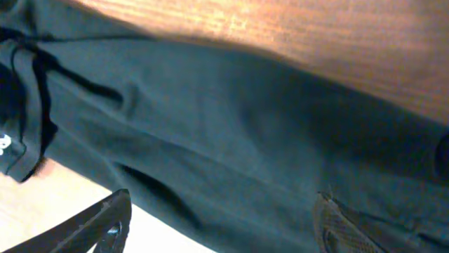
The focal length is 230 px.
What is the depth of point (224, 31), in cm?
18.2
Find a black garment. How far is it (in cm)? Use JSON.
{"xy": [195, 125], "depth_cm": 18.6}
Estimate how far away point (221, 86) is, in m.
0.178
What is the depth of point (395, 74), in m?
0.151
